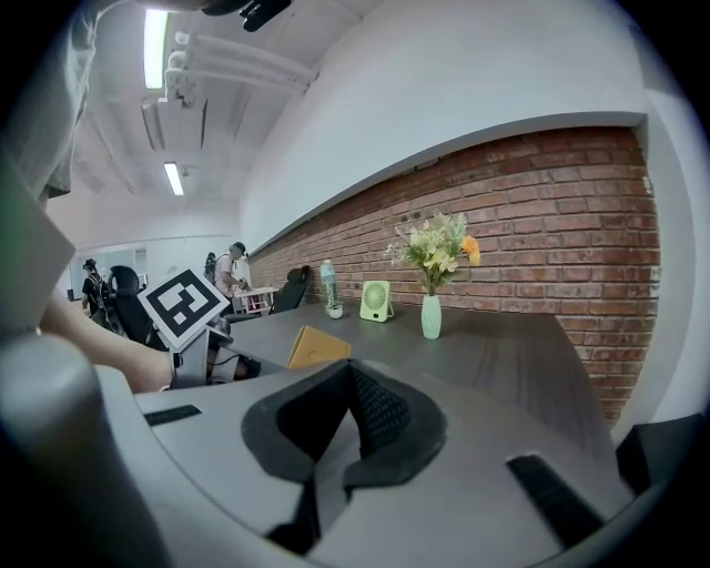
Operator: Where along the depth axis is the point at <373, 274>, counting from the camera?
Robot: 100.8 centimeters
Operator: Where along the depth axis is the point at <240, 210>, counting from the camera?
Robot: 358.0 centimeters
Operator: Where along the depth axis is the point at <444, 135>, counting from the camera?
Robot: 47.7 centimeters
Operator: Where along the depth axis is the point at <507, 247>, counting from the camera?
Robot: 50.2 centimeters
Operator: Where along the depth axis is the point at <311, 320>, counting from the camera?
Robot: 76.6 centimeters
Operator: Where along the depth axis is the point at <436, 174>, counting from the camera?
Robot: 65.4 centimeters
